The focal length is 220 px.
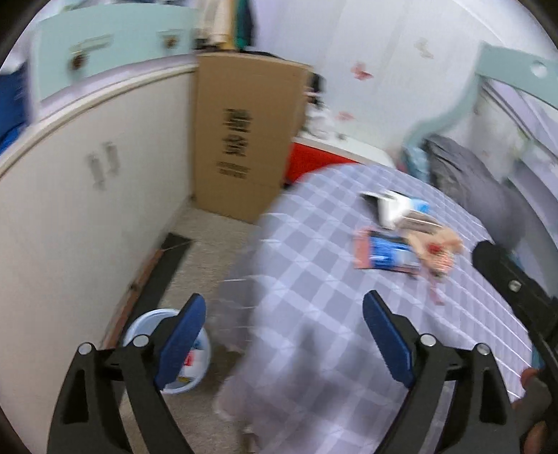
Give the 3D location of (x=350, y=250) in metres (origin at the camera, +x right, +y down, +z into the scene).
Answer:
(0.078, 0.025, 0.232)

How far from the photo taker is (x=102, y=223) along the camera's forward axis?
1.705 ft

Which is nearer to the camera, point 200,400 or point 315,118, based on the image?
point 200,400

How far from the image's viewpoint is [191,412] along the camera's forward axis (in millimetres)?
526

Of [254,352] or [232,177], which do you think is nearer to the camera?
[254,352]

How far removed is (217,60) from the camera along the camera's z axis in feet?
2.112

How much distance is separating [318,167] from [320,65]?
70.8 cm

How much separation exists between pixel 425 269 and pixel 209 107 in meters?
0.923

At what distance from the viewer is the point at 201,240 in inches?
41.86

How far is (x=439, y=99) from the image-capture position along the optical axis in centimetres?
104.2

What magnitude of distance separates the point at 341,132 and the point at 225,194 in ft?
3.102

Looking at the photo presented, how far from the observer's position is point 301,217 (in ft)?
0.824

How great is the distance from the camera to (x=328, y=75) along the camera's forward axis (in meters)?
1.173

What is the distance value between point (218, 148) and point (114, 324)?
2.892 feet

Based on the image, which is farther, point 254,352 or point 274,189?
point 274,189

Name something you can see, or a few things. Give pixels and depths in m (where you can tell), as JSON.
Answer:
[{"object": "grey pillow", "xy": [470, 178]}, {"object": "cream cabinet", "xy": [85, 196]}, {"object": "white bin", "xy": [200, 358]}, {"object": "tall cardboard box", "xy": [242, 139], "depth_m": 0.882}, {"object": "purple checked bed cover", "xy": [317, 300], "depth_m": 0.182}]

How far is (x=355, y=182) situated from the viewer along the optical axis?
13.28 inches

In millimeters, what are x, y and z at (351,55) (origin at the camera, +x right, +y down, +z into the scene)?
(454, -1102, 1040)
